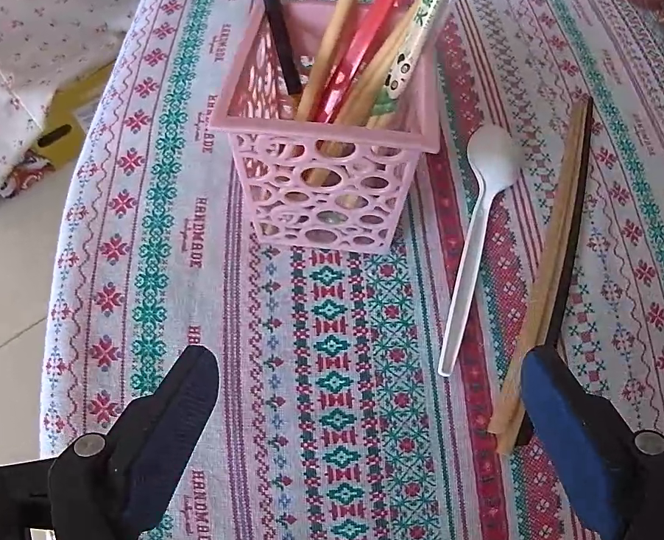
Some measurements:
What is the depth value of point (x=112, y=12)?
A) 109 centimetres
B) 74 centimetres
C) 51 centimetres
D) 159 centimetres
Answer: C
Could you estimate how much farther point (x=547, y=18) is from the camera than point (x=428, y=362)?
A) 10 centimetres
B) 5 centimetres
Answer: A
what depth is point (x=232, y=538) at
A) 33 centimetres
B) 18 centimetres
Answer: B
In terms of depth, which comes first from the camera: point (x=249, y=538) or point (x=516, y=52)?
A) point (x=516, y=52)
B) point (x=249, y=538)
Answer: B
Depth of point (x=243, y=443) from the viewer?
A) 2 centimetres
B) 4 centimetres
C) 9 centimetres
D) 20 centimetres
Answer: D
